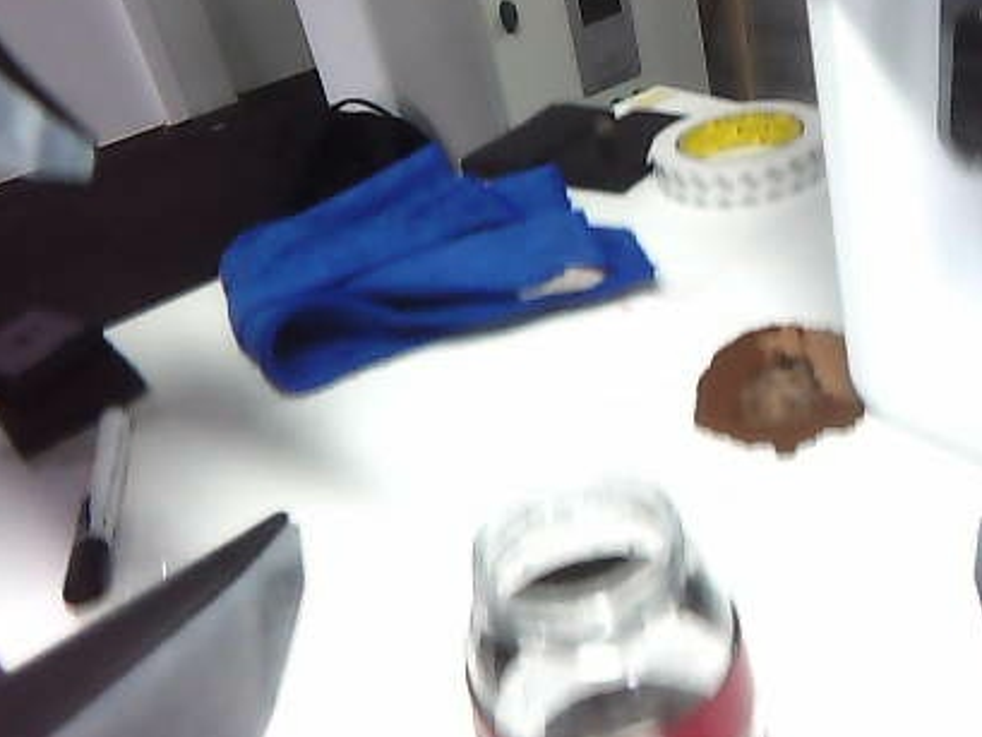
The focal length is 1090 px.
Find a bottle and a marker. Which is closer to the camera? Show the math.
Bottle: pixel (611, 680), depth ≈ 21.8 cm
Marker: pixel (87, 577), depth ≈ 43.7 cm
Compare the depths: 21.8 < 43.7
Closer: bottle
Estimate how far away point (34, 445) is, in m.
0.551
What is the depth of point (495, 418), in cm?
49.8
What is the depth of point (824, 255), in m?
0.577
